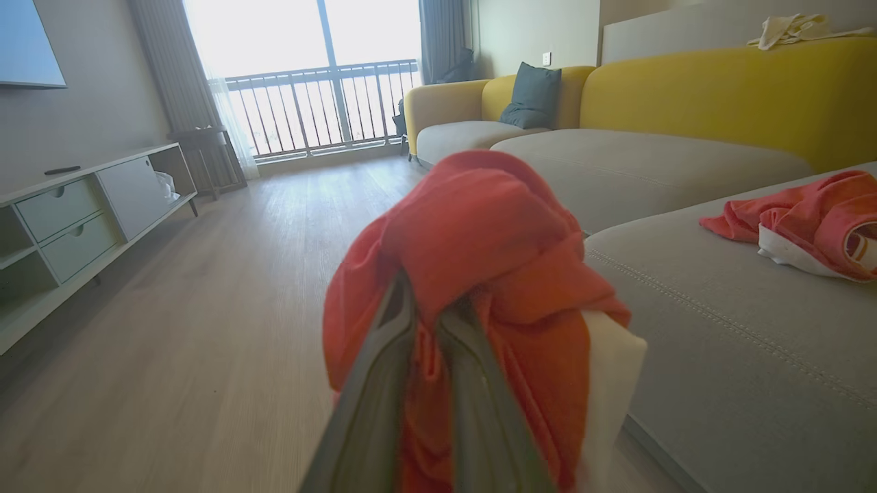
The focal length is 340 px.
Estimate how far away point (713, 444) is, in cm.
38.2
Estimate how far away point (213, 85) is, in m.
2.757
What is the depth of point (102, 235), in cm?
129.1
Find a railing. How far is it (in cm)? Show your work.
Location: (309, 110)
Edges: (322, 68), (330, 147)
Apparent size = √((330 − 322)² + (147 − 68)²) = 79 px
Real size ≈ 75.2 cm
Distance from the camera = focal length × real size ÷ apparent size = 340 × 75.2 ÷ 79 = 323.6 cm
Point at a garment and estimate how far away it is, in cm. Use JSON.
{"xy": [479, 233], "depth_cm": 8.5}
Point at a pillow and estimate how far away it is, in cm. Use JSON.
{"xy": [531, 111], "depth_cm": 184.7}
